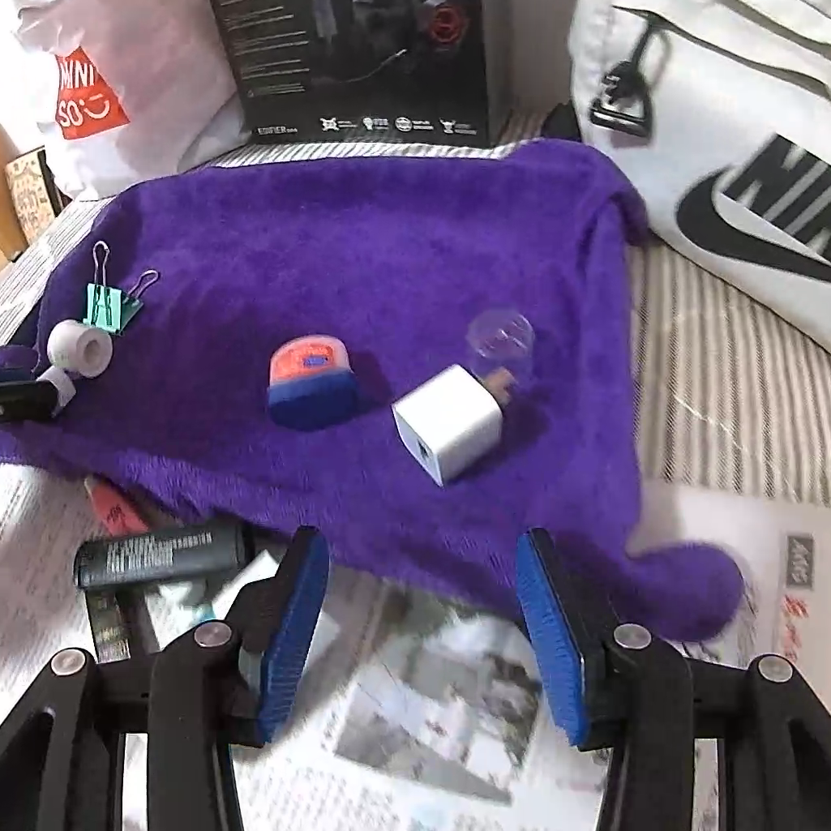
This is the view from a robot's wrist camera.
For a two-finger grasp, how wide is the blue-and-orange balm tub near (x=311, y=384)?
3.6 cm
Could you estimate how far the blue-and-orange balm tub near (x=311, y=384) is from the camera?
19.0 cm
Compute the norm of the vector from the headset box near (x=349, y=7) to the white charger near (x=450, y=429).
30.1 cm
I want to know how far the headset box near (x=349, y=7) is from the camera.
25.4 cm
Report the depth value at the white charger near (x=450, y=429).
16.5 cm
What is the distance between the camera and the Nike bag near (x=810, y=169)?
14.6 cm
